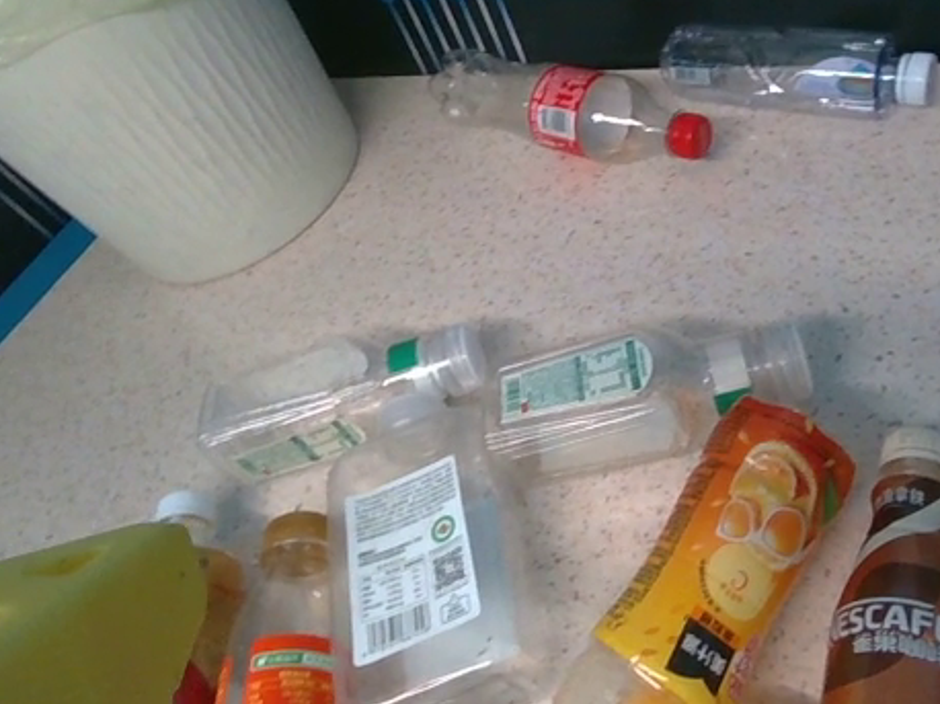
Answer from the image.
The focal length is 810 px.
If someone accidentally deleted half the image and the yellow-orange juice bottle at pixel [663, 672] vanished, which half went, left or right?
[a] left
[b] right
b
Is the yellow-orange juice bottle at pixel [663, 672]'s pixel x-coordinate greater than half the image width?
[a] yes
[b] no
a
